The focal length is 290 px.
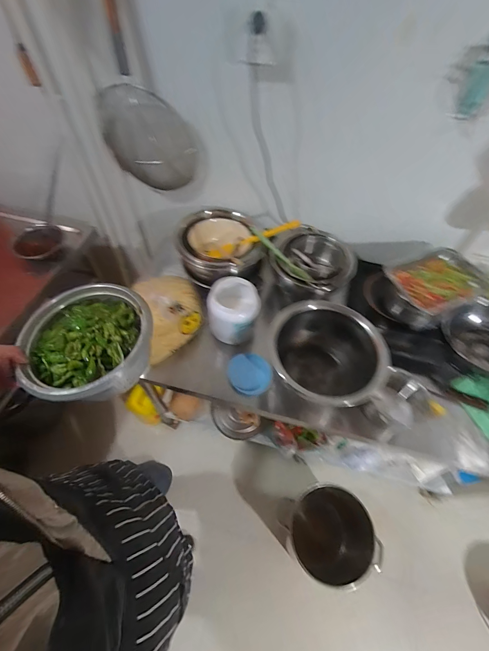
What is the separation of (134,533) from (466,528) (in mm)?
1582

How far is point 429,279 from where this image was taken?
0.810 meters

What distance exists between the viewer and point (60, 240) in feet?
3.409

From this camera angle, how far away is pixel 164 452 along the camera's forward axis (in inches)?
55.74

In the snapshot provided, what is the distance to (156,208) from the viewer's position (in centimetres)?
102.0

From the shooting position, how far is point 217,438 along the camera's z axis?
138.5 centimetres

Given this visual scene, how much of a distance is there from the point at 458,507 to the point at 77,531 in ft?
5.539

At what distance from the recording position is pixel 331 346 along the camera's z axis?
2.708 ft

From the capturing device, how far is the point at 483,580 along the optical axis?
3.975ft

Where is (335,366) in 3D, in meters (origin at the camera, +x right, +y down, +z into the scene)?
(0.261, 0.117, 0.824)

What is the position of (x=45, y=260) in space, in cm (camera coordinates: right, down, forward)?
(-67.9, -22.1, 99.4)

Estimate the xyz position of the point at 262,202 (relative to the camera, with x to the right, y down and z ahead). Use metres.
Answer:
(0.065, -0.446, 1.055)

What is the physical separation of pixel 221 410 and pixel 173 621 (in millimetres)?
904

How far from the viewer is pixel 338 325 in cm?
80.7

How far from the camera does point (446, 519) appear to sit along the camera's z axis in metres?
1.349

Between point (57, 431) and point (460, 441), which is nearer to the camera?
point (460, 441)

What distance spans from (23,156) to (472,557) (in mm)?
2443

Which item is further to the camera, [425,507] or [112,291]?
[425,507]

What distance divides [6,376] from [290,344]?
2.173 feet

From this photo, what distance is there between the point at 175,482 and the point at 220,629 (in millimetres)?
578

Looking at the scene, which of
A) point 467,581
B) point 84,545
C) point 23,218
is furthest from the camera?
point 467,581

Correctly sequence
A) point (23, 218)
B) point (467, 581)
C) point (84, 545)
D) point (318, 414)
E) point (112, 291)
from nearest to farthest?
point (84, 545) < point (112, 291) < point (318, 414) < point (23, 218) < point (467, 581)

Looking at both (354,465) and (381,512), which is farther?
(381,512)
